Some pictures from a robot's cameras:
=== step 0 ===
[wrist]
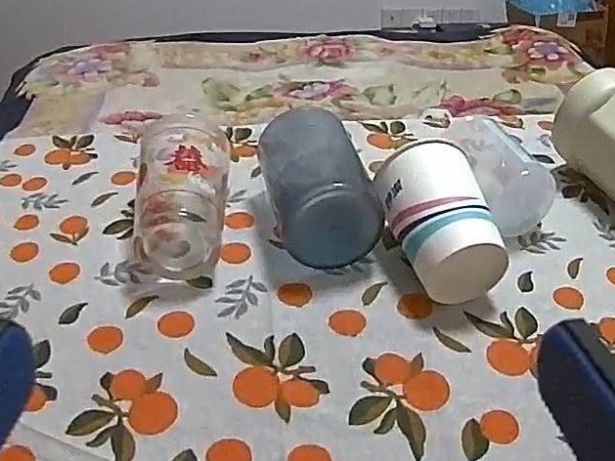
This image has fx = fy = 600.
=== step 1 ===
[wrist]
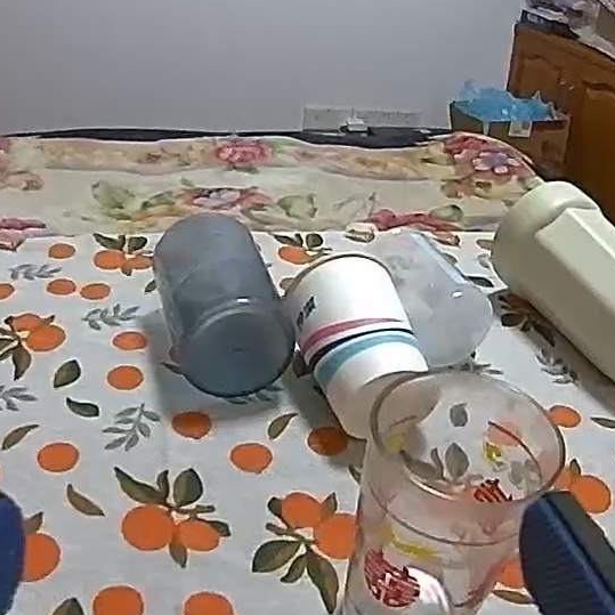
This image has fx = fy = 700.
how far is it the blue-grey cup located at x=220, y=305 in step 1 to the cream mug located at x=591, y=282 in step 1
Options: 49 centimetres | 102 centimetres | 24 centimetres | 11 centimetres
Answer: 24 centimetres
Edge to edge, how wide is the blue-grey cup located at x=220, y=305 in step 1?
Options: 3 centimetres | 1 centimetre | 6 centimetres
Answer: 6 centimetres
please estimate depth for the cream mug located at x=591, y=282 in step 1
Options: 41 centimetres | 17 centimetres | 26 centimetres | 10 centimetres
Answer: 41 centimetres
